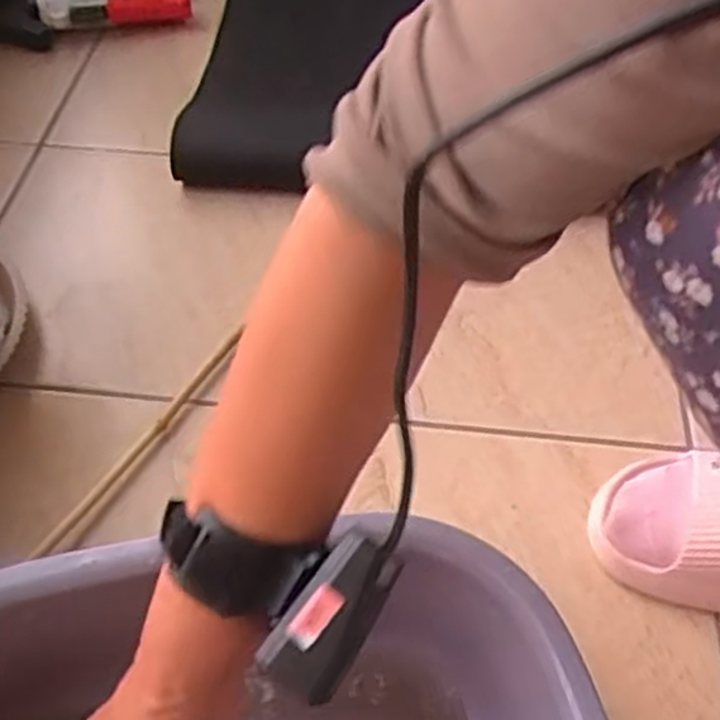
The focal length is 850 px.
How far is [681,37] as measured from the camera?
200 mm

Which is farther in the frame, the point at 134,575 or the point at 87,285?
the point at 87,285

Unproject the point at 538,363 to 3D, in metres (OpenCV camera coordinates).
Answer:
(0.143, 0.003, 0.681)

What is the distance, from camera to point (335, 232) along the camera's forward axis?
31.5 cm

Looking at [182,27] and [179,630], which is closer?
[179,630]

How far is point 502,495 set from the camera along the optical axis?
0.61 meters

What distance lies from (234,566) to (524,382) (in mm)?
378

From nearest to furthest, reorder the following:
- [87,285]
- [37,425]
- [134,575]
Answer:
[134,575] → [37,425] → [87,285]

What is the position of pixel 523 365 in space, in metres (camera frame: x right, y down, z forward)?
(0.130, 0.004, 0.680)

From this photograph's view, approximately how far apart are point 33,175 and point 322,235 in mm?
578

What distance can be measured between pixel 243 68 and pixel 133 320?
0.30m

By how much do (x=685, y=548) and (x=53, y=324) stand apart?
50.5 cm

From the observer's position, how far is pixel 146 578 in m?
0.45

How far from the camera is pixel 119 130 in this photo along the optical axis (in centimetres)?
86.6

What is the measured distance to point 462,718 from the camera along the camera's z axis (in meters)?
0.49

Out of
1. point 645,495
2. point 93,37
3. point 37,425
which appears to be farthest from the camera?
point 93,37

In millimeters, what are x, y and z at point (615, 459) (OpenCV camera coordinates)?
(188, 74, 625)

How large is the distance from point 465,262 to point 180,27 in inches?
30.67

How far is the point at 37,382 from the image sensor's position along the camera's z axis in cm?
65.5

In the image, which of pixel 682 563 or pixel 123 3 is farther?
pixel 123 3

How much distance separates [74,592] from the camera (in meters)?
0.44

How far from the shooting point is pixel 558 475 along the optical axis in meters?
0.62

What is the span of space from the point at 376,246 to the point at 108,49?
71.9 centimetres
